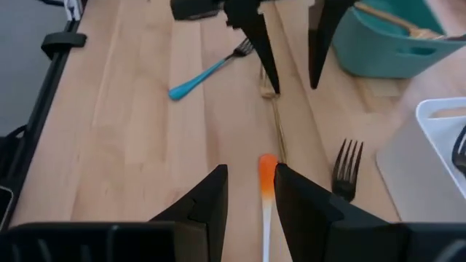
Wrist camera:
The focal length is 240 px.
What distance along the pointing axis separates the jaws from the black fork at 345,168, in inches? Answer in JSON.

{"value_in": 5.5}

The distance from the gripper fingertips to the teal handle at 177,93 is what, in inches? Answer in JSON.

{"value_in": 9.0}

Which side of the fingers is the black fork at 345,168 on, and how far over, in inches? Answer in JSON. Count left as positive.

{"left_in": -4.7}

